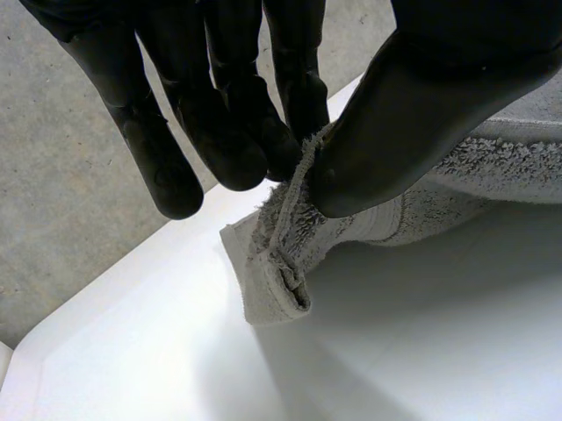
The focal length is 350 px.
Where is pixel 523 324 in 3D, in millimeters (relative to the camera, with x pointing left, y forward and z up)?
(-130, 184, -60)

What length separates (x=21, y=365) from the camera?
1.618 feet

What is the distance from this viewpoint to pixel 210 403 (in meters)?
0.257

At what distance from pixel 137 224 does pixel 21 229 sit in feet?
0.585

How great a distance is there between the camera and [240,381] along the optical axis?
258 mm

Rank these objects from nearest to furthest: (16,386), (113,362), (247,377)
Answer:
1. (247,377)
2. (113,362)
3. (16,386)

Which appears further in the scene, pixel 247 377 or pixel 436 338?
pixel 247 377

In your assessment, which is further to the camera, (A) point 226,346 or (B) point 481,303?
(A) point 226,346

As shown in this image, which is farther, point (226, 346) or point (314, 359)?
point (226, 346)

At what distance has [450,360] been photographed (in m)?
0.189

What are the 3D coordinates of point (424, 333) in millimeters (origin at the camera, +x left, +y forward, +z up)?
(-87, 210, -74)

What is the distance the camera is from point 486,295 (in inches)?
8.23

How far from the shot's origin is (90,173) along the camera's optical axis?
0.595 meters

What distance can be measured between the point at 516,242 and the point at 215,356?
0.248 meters

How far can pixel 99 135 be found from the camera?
59.3cm

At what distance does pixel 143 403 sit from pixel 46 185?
43.8 centimetres

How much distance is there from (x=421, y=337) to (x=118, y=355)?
0.327 metres

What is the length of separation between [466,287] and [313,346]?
11.2 centimetres

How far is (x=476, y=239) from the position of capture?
24.9 cm

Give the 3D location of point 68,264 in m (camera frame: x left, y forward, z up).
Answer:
(0.376, 0.602, -0.090)

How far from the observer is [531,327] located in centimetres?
18.1

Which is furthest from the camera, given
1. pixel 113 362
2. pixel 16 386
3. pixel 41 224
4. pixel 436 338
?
pixel 41 224

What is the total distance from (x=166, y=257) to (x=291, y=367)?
0.350 metres
